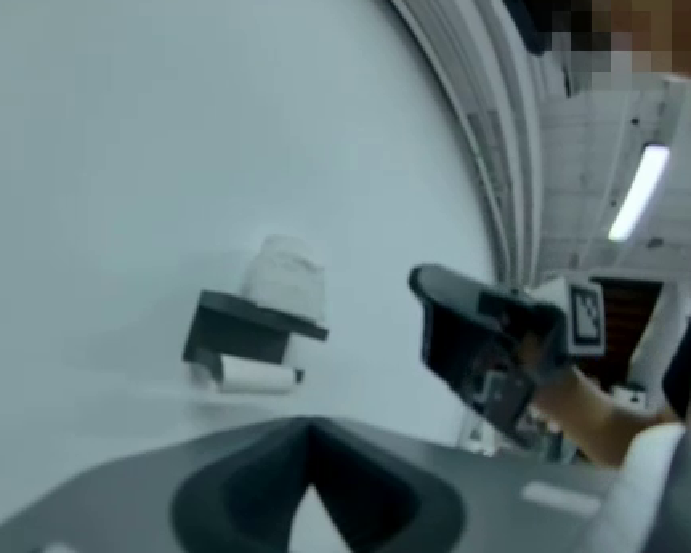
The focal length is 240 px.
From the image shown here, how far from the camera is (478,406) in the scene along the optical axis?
0.199 metres

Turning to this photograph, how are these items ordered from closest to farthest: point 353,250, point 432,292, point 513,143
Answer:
point 432,292
point 353,250
point 513,143

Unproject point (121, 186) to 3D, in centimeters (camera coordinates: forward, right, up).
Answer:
(20.8, -26.0, 11.5)

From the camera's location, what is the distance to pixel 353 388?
563mm

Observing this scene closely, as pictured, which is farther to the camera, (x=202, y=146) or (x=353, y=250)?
(x=353, y=250)

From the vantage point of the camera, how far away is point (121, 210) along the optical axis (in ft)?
0.689

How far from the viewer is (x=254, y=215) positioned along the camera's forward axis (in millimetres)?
359

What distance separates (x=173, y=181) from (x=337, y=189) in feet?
1.101

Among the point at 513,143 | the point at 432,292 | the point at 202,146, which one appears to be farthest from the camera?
the point at 513,143

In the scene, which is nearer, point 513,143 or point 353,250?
point 353,250

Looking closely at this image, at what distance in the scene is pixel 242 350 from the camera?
13.16 inches

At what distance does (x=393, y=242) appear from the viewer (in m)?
0.718

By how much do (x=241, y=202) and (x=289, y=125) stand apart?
197 mm

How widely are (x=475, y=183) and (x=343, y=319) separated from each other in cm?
195.7

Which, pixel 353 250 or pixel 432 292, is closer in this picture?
pixel 432 292

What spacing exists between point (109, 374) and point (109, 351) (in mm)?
28

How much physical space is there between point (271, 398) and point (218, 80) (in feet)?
1.780

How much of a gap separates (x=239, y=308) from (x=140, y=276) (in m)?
0.135

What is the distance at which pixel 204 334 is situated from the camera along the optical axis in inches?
11.31

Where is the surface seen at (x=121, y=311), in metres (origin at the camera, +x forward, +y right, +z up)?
(0.207, -0.258, -0.037)

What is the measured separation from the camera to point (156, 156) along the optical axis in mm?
240

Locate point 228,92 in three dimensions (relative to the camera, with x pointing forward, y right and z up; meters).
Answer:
(0.316, -0.177, 0.306)

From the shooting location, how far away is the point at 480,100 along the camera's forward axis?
124.6 cm
